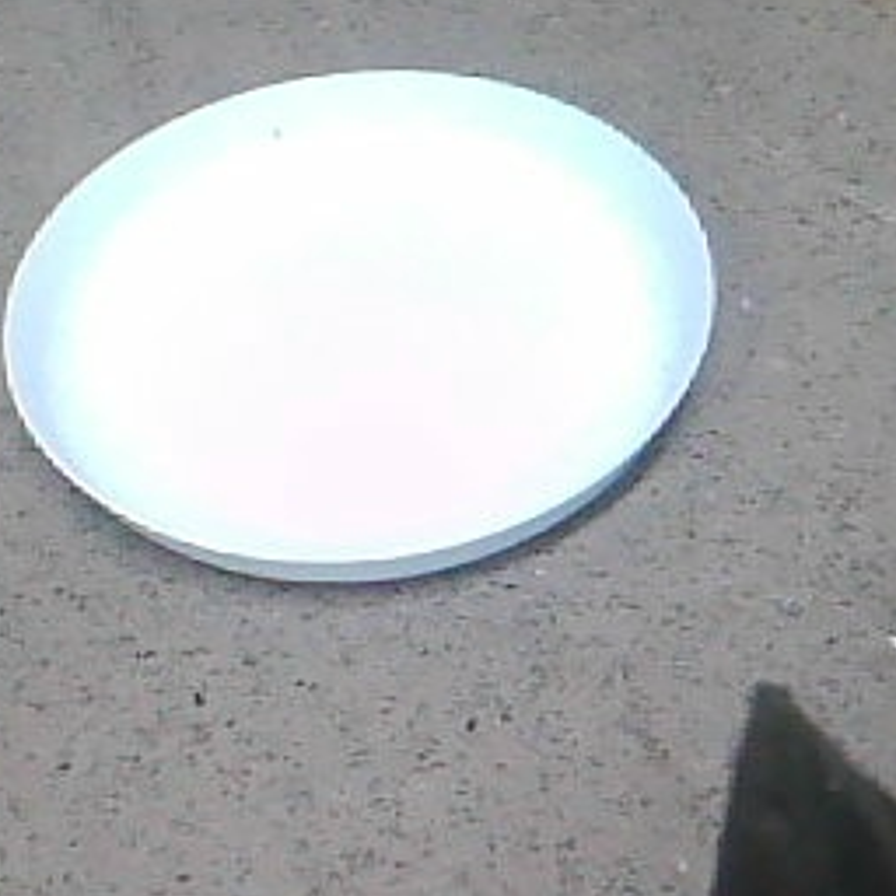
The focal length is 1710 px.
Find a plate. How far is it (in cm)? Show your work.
Pixel: (351, 327)
Endpoints: (5, 325), (712, 325)
Size in pixels = 712 - 5 = 707 px
Actual size ~ 18.2 cm
Distance from the camera = focal length * actual size / size in pixels = 1710 * 18.2 / 707 = 44.0 cm
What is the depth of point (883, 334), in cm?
44.3
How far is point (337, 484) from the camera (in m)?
0.421
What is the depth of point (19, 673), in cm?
39.7
